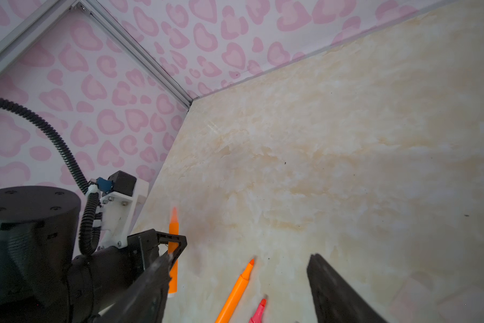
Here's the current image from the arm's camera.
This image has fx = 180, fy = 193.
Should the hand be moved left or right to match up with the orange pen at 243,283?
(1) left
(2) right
(2) right

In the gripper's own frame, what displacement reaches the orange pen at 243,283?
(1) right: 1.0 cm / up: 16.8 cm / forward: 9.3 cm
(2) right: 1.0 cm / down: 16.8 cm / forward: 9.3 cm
(2) right: 1.0 cm / down: 16.8 cm / forward: 9.3 cm

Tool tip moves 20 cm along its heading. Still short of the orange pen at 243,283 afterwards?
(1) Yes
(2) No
(2) No

